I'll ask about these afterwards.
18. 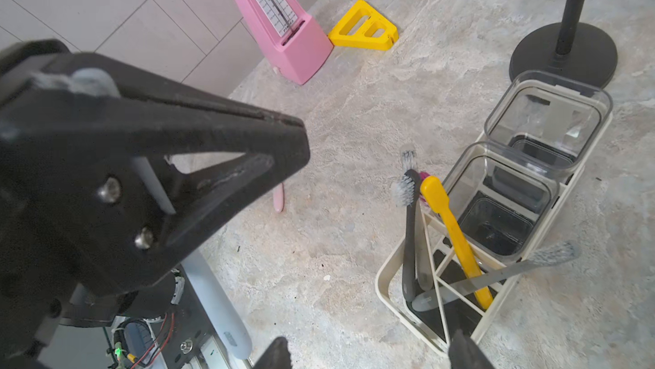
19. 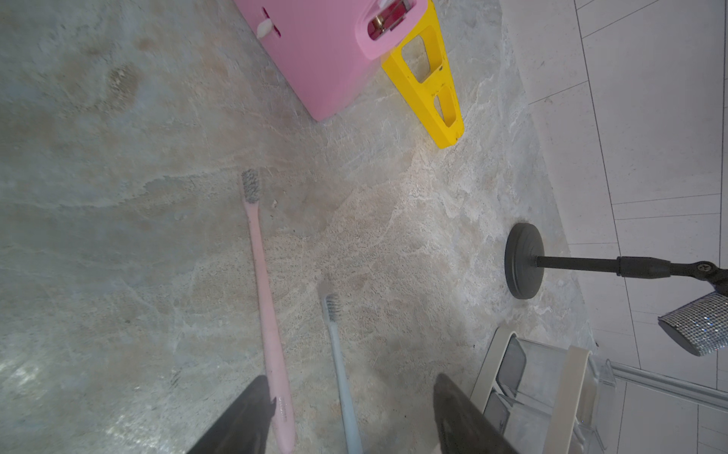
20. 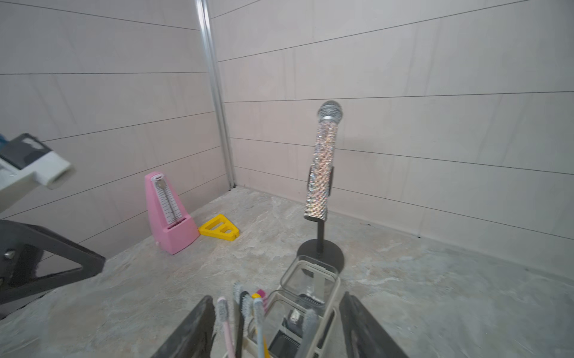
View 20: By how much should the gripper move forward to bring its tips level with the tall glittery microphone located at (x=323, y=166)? 285 mm.
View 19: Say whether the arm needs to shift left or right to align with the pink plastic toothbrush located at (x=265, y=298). Left.
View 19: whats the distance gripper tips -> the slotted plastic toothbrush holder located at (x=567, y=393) 302 mm.
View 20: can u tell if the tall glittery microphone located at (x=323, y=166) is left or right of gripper Right.
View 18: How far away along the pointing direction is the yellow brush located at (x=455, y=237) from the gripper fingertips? 109 mm.
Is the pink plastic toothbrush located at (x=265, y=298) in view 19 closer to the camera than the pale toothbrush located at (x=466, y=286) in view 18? Yes.
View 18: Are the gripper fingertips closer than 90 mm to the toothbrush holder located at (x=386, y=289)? No.
